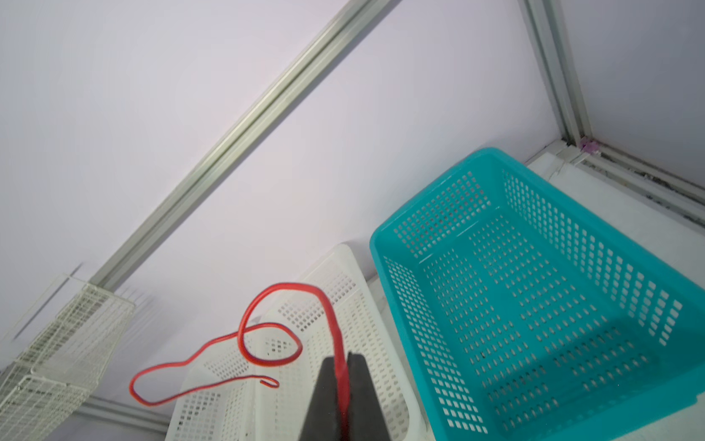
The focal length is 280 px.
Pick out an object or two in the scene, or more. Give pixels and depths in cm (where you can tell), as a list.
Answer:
- red cable [248,348]
- teal basket [555,436]: 25.5 cm

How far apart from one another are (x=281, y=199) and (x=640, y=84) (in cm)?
52.2

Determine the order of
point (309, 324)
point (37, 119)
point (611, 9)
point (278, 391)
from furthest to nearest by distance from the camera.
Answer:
1. point (309, 324)
2. point (278, 391)
3. point (37, 119)
4. point (611, 9)

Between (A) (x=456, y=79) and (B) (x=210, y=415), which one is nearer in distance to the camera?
(A) (x=456, y=79)

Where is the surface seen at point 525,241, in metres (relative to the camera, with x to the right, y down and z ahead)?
(0.272, 0.029, 0.461)

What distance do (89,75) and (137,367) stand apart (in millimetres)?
626

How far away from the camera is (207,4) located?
1.069 ft

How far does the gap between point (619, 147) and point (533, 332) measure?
33.6 cm

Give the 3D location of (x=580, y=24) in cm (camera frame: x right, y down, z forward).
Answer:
(29.9, -24.2, 37.5)

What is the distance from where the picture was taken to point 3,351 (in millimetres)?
558

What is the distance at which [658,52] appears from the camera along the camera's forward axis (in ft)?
1.056

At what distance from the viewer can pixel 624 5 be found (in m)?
0.314

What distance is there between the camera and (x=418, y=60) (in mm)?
415

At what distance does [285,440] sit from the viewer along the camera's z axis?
46.7 cm

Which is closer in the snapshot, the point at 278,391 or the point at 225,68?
the point at 225,68

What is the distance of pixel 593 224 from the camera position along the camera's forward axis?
319 mm

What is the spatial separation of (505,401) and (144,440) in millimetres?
903

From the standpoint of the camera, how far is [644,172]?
0.452m
